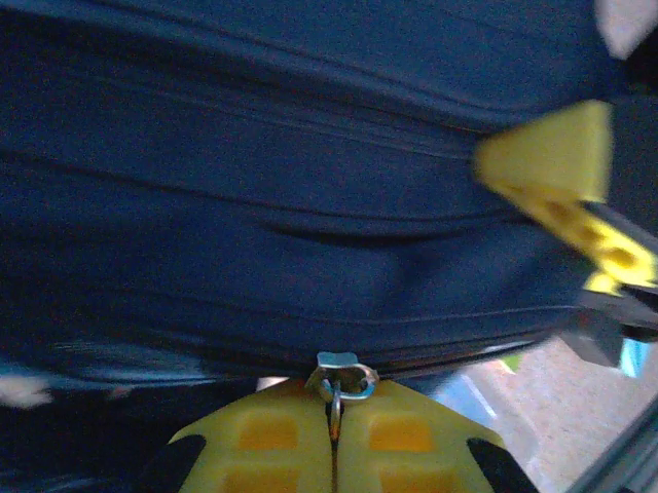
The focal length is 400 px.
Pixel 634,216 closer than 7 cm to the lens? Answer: no
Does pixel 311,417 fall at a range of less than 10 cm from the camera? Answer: yes
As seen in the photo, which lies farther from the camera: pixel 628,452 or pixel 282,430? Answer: pixel 628,452
